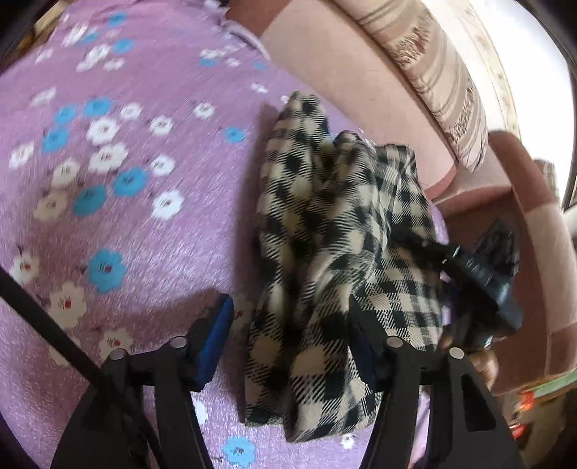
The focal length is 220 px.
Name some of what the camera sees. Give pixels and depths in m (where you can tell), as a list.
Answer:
- checked garment (325, 231)
- purple flowered cover (126, 217): 0.106 m

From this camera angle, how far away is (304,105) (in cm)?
18.8

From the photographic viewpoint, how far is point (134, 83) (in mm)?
124

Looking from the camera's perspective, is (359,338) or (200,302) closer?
(359,338)

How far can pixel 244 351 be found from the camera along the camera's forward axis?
12.7 cm

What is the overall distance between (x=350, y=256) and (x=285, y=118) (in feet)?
0.470

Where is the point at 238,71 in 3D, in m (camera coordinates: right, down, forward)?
(-0.063, -0.223, 0.223)

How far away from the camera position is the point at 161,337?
100mm

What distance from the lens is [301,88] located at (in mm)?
315

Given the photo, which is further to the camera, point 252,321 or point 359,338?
point 252,321

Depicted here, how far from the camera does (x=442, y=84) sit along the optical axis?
0.321m

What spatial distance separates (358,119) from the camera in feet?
1.386

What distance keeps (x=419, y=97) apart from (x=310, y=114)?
394 millimetres

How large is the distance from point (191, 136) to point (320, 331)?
167 mm

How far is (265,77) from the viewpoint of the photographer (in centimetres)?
25.7

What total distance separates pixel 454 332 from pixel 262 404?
0.619ft

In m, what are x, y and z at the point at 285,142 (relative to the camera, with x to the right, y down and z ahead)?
(-0.001, -0.079, 0.166)

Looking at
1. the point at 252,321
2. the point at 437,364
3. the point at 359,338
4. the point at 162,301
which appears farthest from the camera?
the point at 252,321
